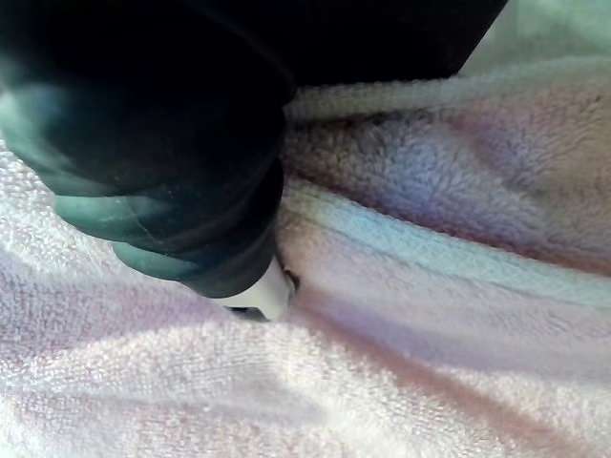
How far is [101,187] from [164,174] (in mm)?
12

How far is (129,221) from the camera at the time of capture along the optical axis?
6.0cm

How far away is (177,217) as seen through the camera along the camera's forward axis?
0.202 ft

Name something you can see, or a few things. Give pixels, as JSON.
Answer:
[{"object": "towel", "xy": [431, 285]}]

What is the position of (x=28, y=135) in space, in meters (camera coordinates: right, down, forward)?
(-0.042, -0.016, 0.045)

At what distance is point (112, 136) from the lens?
46 millimetres

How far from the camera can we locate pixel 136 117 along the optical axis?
46mm

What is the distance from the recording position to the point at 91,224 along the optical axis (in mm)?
61

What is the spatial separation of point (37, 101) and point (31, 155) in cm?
1.3

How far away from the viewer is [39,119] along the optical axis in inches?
1.67

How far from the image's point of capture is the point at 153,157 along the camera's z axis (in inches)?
2.02

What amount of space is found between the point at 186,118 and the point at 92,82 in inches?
0.55

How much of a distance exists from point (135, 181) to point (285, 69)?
0.039m

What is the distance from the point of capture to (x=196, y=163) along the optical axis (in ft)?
0.186

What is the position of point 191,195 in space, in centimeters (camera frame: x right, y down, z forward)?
(-2.2, -0.9, 6.0)
